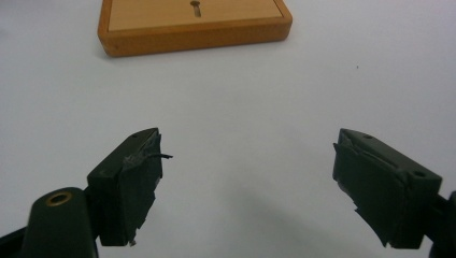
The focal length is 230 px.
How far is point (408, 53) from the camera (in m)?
0.231
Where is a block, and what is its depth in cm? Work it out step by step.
Pixel: (194, 25)
Endpoints: (98, 28), (289, 28)
Size in pixels = 289 - 98 = 191 px
True size ≈ 17.0 cm
Depth = focal length × true size / size in pixels = 230 × 17.0 / 191 = 20.5 cm
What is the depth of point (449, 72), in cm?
21.8
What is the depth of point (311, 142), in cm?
16.9
